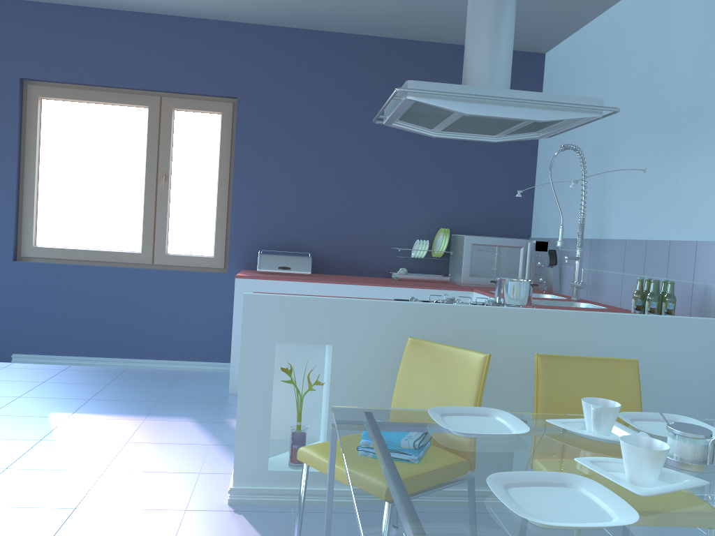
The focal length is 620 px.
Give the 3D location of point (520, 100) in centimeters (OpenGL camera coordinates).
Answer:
(62, 64, -236)

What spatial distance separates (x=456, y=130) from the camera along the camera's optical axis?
9.44 ft

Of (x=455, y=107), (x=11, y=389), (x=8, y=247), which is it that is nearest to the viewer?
(x=455, y=107)

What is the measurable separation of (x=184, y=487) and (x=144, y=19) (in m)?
3.29

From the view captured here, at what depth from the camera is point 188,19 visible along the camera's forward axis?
4345 millimetres

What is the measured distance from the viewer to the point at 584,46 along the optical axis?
3994 mm

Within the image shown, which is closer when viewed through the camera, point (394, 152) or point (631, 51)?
point (631, 51)

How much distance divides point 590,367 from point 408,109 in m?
1.32

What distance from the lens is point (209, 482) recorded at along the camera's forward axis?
8.29 ft

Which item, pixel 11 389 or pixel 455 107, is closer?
pixel 455 107

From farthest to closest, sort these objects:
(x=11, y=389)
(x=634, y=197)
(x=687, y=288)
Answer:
1. (x=11, y=389)
2. (x=634, y=197)
3. (x=687, y=288)

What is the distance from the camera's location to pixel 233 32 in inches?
173

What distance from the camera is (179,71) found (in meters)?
4.35

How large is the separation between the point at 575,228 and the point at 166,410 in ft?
8.96

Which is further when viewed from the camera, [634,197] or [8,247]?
[8,247]

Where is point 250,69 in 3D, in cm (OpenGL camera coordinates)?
(-76, 141, -441)

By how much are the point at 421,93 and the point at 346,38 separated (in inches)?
92.4

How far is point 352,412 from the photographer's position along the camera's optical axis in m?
1.58

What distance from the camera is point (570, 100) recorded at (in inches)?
95.6

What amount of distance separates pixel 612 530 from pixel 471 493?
0.24m

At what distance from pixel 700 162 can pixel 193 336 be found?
3349 mm

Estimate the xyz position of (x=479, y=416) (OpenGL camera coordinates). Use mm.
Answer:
(315, -384, -1602)

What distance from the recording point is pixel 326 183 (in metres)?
4.51
